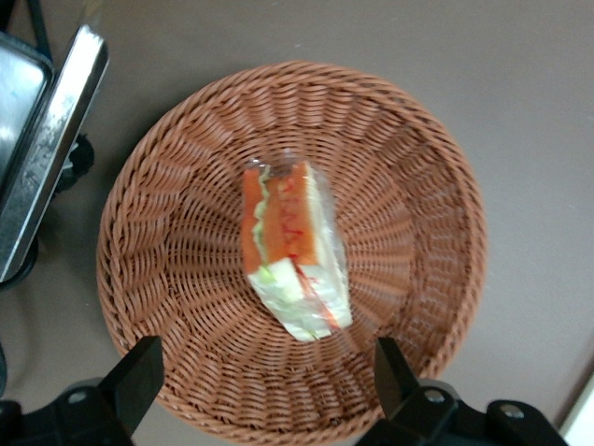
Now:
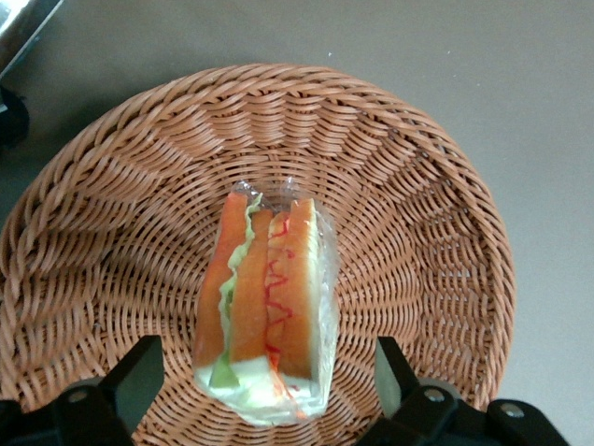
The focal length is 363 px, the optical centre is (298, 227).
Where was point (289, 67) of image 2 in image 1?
[267, 67]
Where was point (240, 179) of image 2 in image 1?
[250, 158]
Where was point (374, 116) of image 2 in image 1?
[340, 88]
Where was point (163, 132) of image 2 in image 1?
[189, 135]
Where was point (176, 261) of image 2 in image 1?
[217, 230]
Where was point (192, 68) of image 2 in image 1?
[196, 84]
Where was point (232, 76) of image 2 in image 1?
[228, 83]
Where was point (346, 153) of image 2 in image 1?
[327, 121]
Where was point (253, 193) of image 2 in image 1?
[261, 165]
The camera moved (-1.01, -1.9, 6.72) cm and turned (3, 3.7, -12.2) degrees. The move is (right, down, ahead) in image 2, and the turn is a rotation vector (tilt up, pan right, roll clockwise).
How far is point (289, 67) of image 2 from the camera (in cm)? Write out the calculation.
Same point in image 1: (267, 67)
Lens distortion: small
With the camera's turn undone = (267, 67) rotated by (-3, -3.7, 12.2) degrees = (276, 83)
Disparity in y = 83 - 67 = 16 px
Pixels from centre = 83 - 227 = -144 px
Depth = (focal length · move down - pixels from centre · move ahead) / disparity = (363 · (-1.9) - (-144) · 6.72) / 16 = (-689.7 - (-967.68)) / 16 = 277.98 / 16 = 17.4 cm
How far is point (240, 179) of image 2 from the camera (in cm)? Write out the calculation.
Same point in image 1: (250, 158)
Lens distortion: small
With the camera's turn undone = (250, 158) rotated by (-3, -3.7, 12.2) degrees = (240, 166)
Disparity in y = 166 - 179 = -13 px
Pixels from centre = 166 - 227 = -61 px
Depth = (focal length · move down - pixels from centre · move ahead) / disparity = (363 · (-1.9) - (-61) · 6.72) / (-13) = (-689.7 - (-409.92)) / (-13) = -279.78 / (-13) = 21.5 cm
